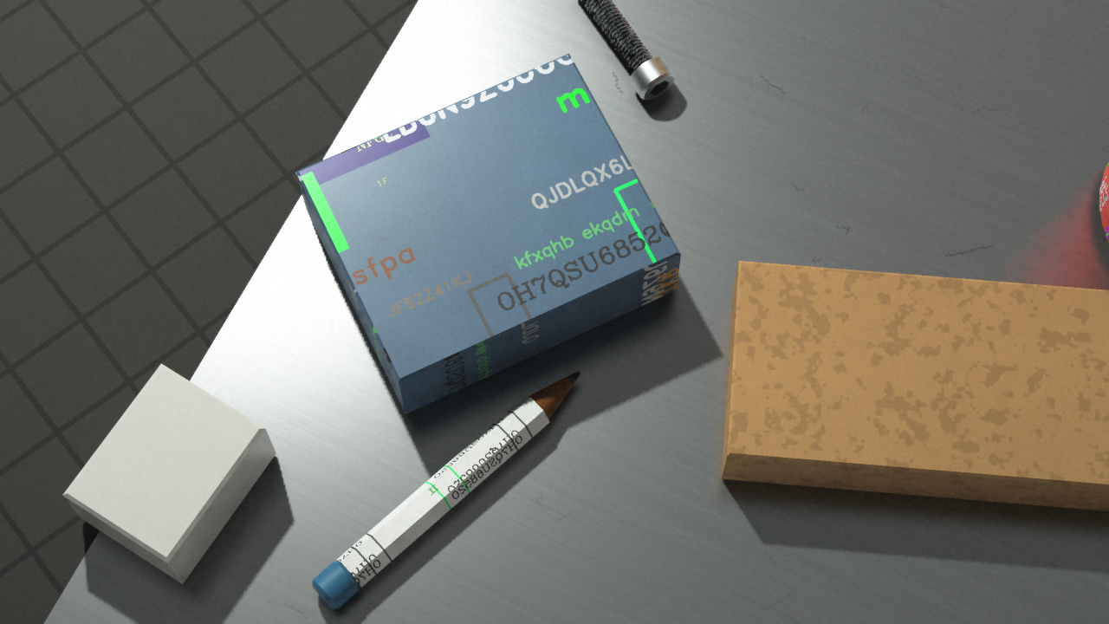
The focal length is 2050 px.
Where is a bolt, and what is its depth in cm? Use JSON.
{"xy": [632, 50], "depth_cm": 61.6}
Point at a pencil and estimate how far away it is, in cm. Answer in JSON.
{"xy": [439, 494], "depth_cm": 56.5}
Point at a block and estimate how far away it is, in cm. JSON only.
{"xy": [171, 473], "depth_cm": 55.2}
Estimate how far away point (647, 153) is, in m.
0.614
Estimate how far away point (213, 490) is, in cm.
55.0
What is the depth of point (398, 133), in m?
0.586
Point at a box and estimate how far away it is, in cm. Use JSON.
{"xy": [489, 231], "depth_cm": 57.4}
